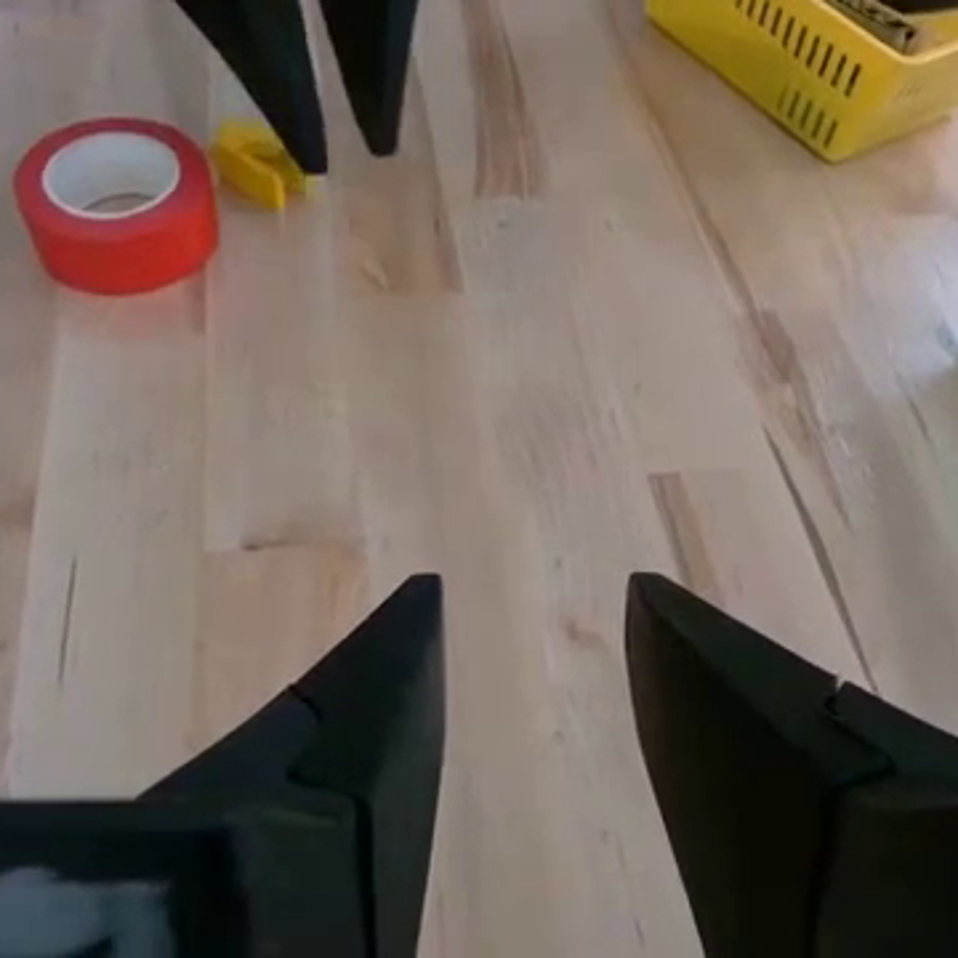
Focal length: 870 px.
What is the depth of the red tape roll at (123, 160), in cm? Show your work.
Actual size ≈ 5.8 cm
Opposite edges: (31, 234), (207, 175)
Apparent size = √((207 - 31)² + (234 - 175)²) = 186 px
Distance from the camera = focal length × actual size / apparent size = 870 × 5.8 / 186 = 27.1 cm
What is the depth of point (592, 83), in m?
0.374
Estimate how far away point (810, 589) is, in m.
0.250
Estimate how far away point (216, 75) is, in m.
0.352
